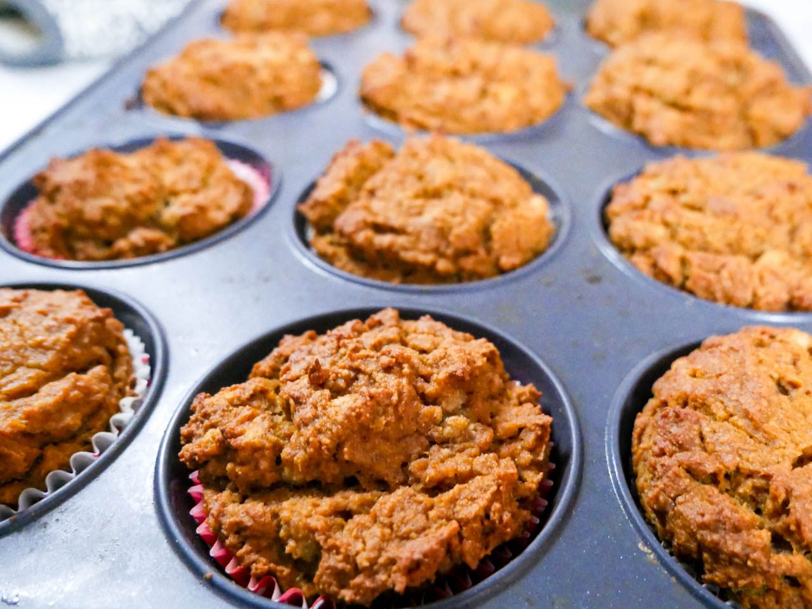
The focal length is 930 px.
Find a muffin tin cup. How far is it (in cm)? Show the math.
Position in the image: (549, 254)
Endpoints: (303, 256), (568, 227)
Apparent span = √((568 − 303)² + (256 − 227)²) = 267 px
Physical span ≈ 6.7 cm
Depth = focal length × physical span / apparent span = 930 × 6.7 / 267 = 23.3 cm
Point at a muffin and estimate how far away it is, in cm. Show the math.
Position in the image: (425, 213)
Endpoints: (299, 206), (552, 223)
Apparent span = √((552 − 299)² + (223 − 206)²) = 254 px
Physical span ≈ 6.2 cm
Depth = focal length × physical span / apparent span = 930 × 6.2 / 254 = 22.7 cm
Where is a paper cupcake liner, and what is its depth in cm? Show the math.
Position in the image: (232, 164)
Endpoints: (13, 234), (269, 179)
Apparent span = √((269 − 13)² + (234 − 179)²) = 262 px
Physical span ≈ 7.1 cm
Depth = focal length × physical span / apparent span = 930 × 7.1 / 262 = 25.2 cm
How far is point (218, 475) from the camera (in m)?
0.176
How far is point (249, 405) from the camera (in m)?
0.181
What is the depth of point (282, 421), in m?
0.179
